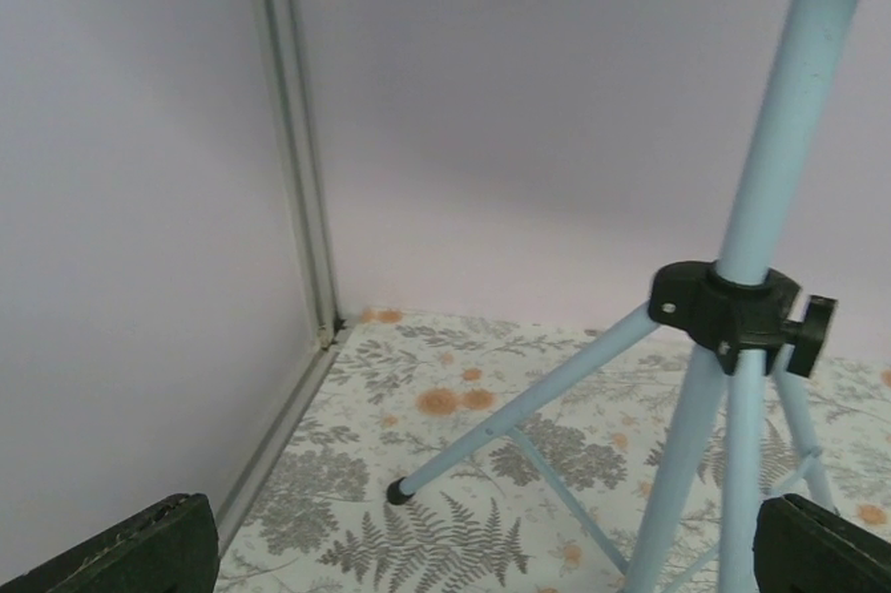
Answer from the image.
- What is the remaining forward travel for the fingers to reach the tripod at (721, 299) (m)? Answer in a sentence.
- The gripper's remaining advance to be level with the tripod at (721, 299) is 0.139 metres.
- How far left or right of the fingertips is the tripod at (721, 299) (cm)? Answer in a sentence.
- I need to move sideways to line up with the tripod at (721, 299), and the move is 9.4 centimetres right.
